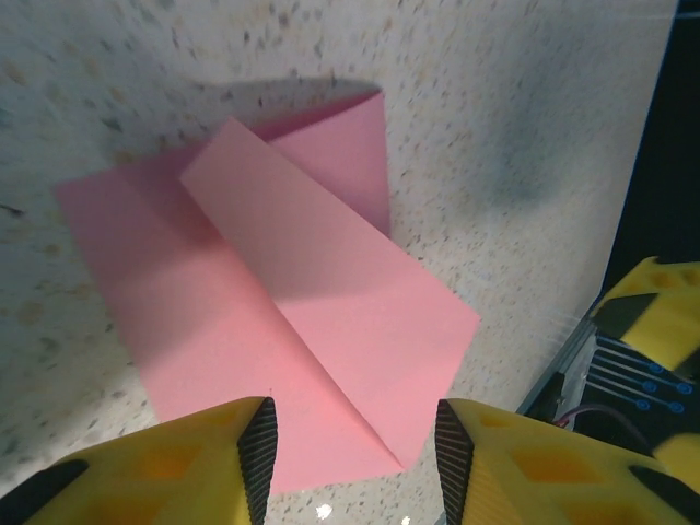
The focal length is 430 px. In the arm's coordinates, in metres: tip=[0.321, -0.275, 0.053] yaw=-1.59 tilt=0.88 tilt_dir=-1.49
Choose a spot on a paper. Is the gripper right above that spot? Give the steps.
Paper: at (254, 287)
Going straight down, the gripper lands at: (239, 347)
Gap right in the image ≈ 0.007 m
Gap up in the image ≈ 0.016 m
Image right, in the arm's axes = (cos(yaw), sin(yaw)) = (cos(-1.59), sin(-1.59)) = (-0.019, -1.000)
Image up, in the arm's axes = (-sin(yaw), cos(yaw)) = (1.000, -0.019)
Move = gap right × image right + gap up × image up = 0.007 × (-0.019, -1.000) + 0.016 × (1.000, -0.019) = (0.016, -0.007) m
New position = tip + move = (0.321, -0.275) + (0.016, -0.007) = (0.337, -0.282) m
Distance to move = √(0.016² + (-0.007)²) = 0.017 m
Lined up (within 0.02 m)? 0.017 < 0.02, so yes
